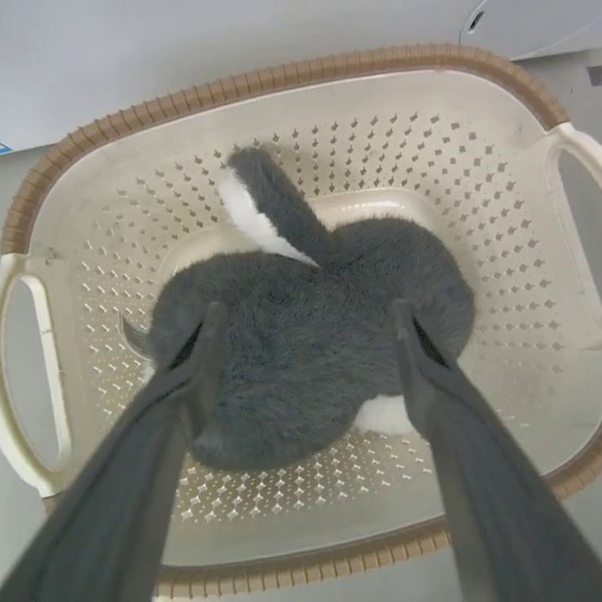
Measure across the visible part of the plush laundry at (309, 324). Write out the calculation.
Physical span ~ 17.5 cm
Edge pixels: (235, 471), (362, 220)
Span in the image = sqrt((362 - 235)**2 + (471 - 220)**2) = 281 px
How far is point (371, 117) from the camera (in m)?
0.251
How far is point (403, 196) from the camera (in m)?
0.341
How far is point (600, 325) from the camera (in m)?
0.214
